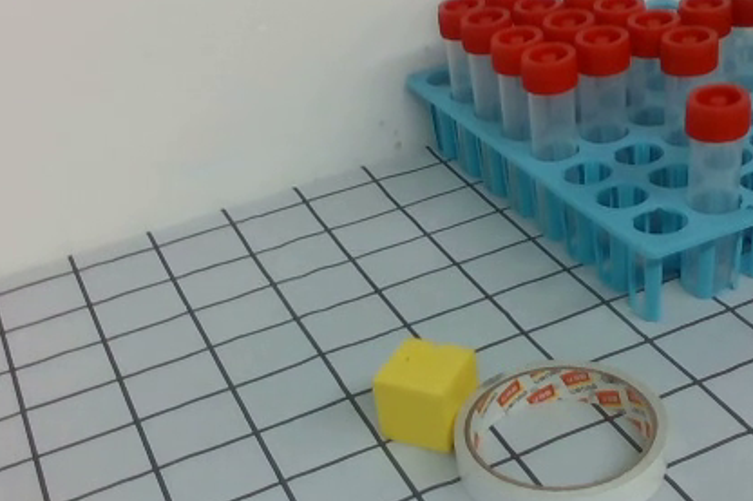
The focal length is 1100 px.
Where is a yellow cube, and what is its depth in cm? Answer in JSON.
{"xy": [424, 382], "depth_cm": 47.9}
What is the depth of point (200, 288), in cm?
62.5
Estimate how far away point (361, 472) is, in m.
0.488
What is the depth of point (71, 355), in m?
0.582
